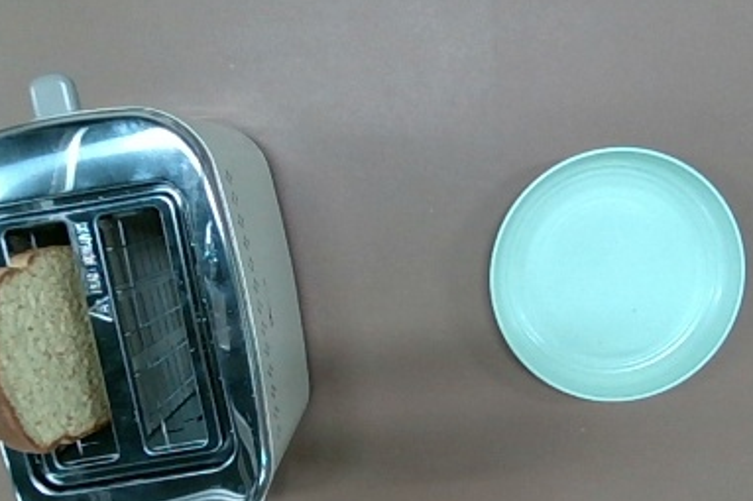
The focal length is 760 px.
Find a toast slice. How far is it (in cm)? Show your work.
Location: (30, 338)
Edge pixels: (12, 258), (53, 448)
Span in pixels = sqrt((53 - 12)^2 + (448 - 258)^2) = 194 px
Real span ≈ 10.4 cm
Depth = focal length * real span / span in pixels = 760 * 10.4 / 194 = 40.7 cm
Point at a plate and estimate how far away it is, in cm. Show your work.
Location: (616, 278)
Edge pixels: (490, 274), (744, 274)
Span in pixels = 744 - 490 = 254 px
Real span ≈ 19.8 cm
Depth = focal length * real span / span in pixels = 760 * 19.8 / 254 = 59.2 cm
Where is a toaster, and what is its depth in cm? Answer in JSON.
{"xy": [162, 205], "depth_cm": 41.4}
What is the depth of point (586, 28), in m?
0.583
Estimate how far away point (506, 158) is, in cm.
59.6
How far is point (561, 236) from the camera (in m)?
0.601
